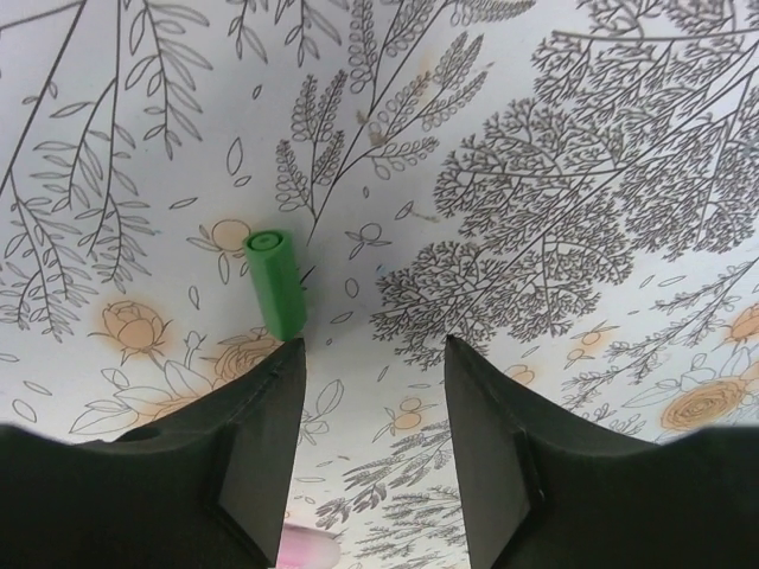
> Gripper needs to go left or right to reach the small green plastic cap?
Easy: left.
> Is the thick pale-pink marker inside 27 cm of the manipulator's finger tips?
yes
